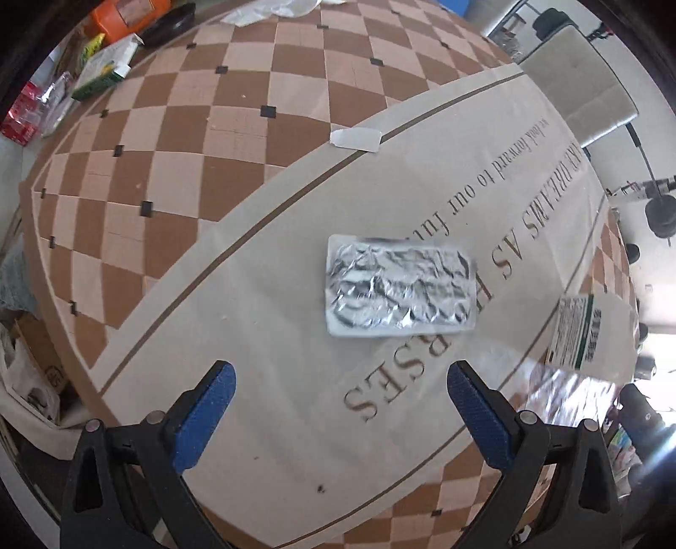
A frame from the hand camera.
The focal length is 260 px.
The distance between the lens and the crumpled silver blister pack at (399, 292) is 17.2 cm.
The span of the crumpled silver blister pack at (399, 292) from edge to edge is 6.7 cm.
